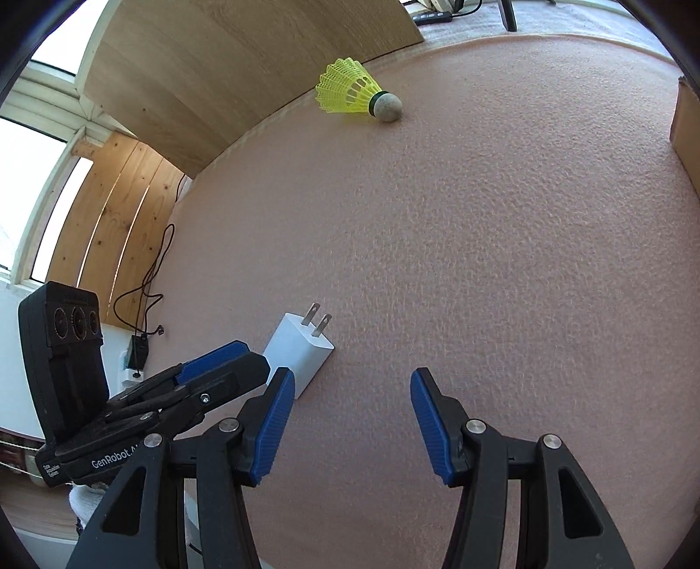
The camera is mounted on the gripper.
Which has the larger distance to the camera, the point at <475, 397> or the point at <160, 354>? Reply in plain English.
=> The point at <160, 354> lies farther out.
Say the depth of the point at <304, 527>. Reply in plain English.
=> The camera is 0.148 metres from the point at <304, 527>.
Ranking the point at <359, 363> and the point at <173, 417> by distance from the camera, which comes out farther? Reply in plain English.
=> The point at <359, 363>, it's more distant.
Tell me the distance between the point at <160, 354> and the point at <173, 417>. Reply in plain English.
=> My estimate is 0.359 metres.
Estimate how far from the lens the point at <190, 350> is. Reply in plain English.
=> Roughly 0.292 metres from the viewpoint.
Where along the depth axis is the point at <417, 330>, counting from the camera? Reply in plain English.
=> The depth is 0.143 metres.
